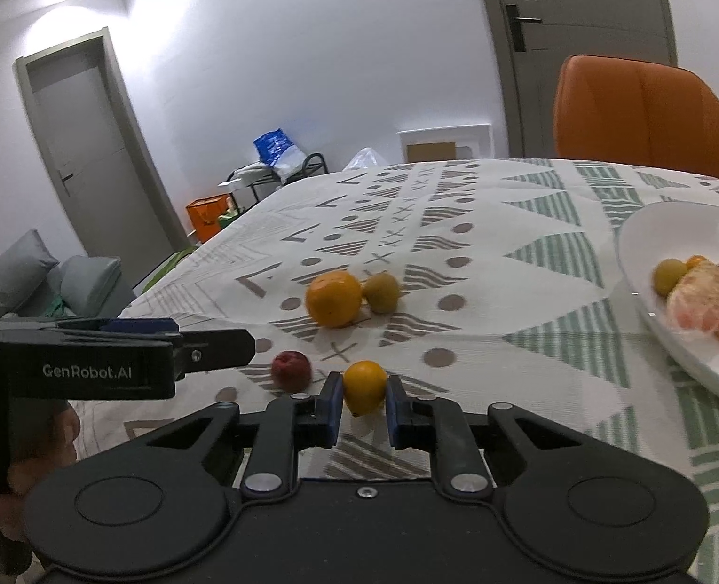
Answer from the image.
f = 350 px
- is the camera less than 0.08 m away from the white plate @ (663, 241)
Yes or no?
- no
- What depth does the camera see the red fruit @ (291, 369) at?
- around 0.19 m
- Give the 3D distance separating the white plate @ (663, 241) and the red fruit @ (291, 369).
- around 0.27 m
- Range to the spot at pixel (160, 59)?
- around 1.82 m
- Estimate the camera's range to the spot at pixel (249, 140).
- around 2.01 m
